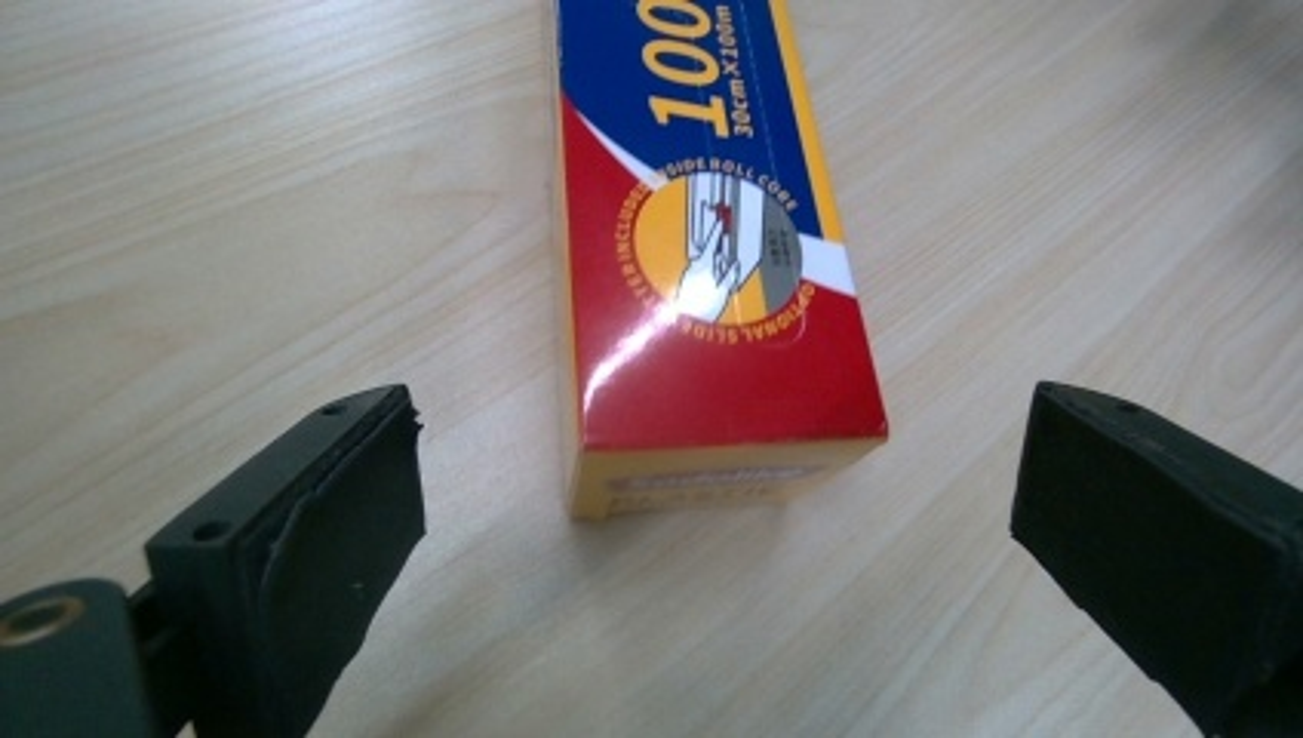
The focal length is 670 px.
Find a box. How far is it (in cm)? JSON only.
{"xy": [720, 401], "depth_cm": 11.4}
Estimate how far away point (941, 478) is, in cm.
16.8
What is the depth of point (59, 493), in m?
0.130
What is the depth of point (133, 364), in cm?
14.2
